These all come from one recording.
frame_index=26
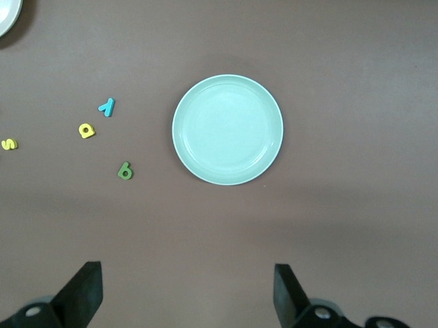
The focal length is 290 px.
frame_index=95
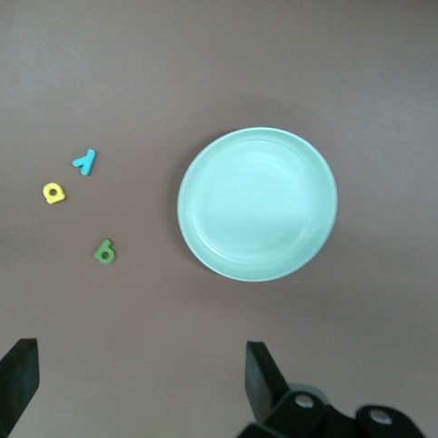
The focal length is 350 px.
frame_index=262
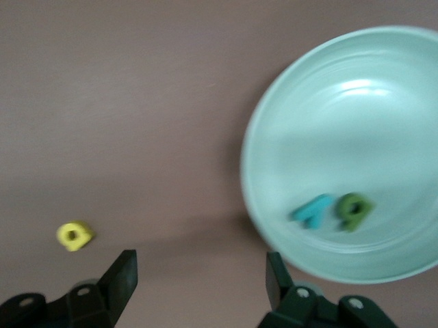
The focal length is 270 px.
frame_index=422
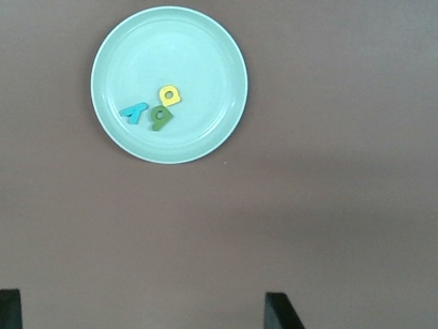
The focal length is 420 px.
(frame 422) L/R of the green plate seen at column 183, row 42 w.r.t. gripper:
right
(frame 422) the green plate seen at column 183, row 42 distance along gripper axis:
0.388 meters
